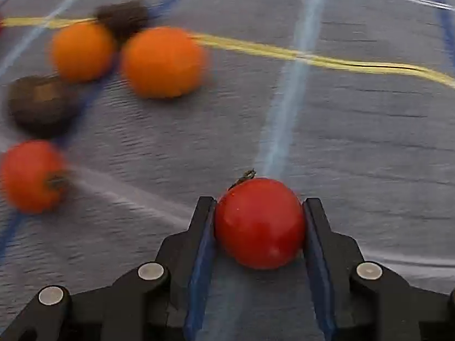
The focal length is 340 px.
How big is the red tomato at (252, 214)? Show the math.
True size ≈ 3.1 cm
Edges: (227, 189), (295, 257)
Size in the image = sqrt((295 - 227)^2 + (257 - 189)^2) = 96 px
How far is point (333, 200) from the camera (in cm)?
13.4
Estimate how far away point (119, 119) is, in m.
0.161
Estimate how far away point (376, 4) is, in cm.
23.4
